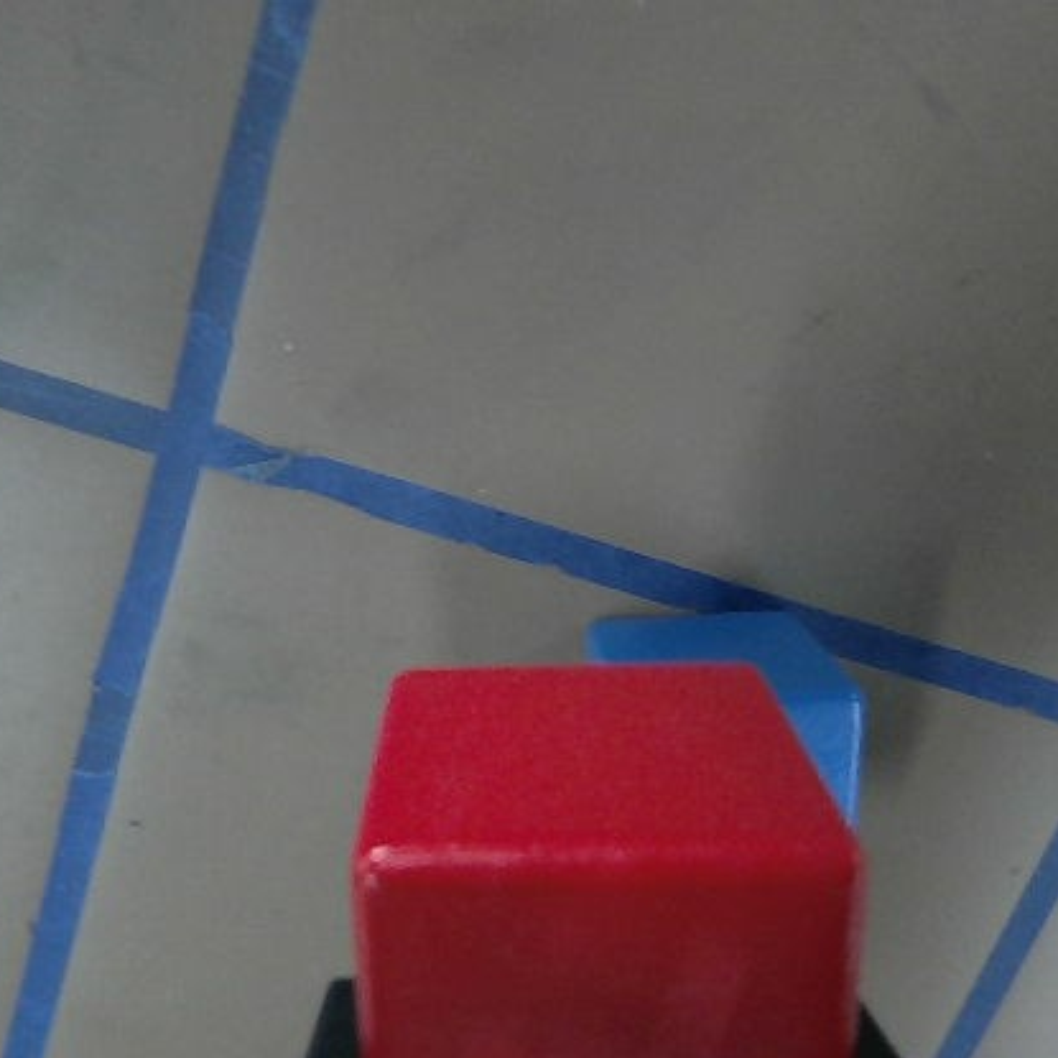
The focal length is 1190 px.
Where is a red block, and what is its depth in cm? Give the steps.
Location: (608, 855)
Endpoints: (358, 944), (855, 944)
Size in the image = 855 - 358 = 497 px
Physical size ≈ 5.1 cm
Depth = focal length × physical size / size in the image = 1190 × 5.1 / 497 = 12.2 cm
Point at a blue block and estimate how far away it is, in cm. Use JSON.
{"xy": [806, 676], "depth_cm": 23.9}
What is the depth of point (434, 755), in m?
0.139
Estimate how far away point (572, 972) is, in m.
0.121
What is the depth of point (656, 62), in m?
0.239
